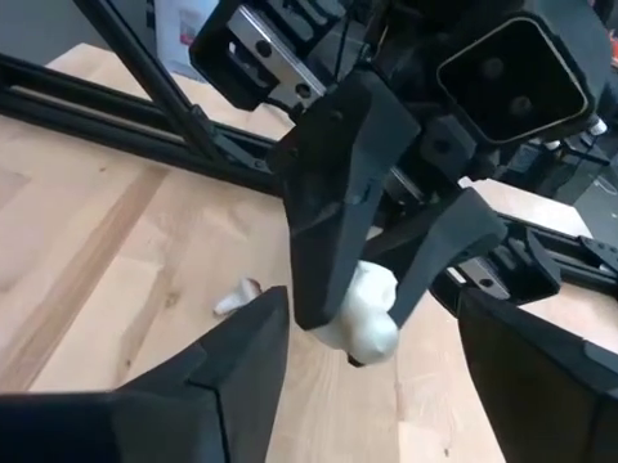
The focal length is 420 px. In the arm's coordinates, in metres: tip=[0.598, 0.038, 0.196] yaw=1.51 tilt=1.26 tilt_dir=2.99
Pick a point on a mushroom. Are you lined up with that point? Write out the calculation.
Mushroom: at (358, 309)
Spot straight below the gripper: (363, 328)
Offset right in the picture ≈ -0.002 m
Offset up in the picture ≈ 0.005 m
Picture right, in the arm's axes = (cos(yaw), sin(yaw)) = (cos(1.51), sin(1.51)) = (0.061, 0.998)
Picture up, in the arm's axes = (-sin(yaw), cos(yaw)) = (-0.998, 0.061)
Move = offset right · picture right + offset up · picture up = -0.002 · (0.061, 0.998) + 0.005 · (-0.998, 0.061) = (-0.005, -0.002) m
Target = tip + move = (0.598, 0.038) + (-0.005, -0.002) = (0.593, 0.036) m
Distance to move = √((-0.005)² + (-0.002)²) = 0.005 m
Lined up (within 0.02 m)? 0.005 < 0.02, so yes
